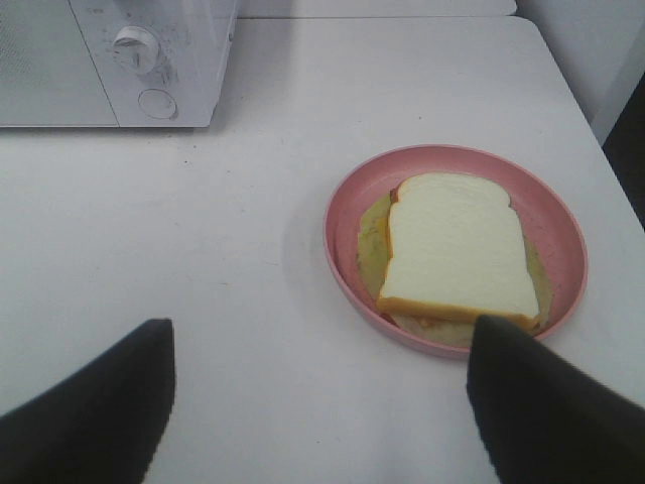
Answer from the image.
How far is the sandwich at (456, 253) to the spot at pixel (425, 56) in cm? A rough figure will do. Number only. 35
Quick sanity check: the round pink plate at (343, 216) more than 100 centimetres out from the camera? no
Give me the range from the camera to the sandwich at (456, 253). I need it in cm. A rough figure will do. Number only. 37
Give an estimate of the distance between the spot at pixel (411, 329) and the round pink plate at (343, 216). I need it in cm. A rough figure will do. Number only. 12
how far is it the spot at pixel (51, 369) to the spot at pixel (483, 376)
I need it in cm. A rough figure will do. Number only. 35
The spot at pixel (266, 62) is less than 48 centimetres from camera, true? no
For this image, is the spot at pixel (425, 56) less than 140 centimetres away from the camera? yes
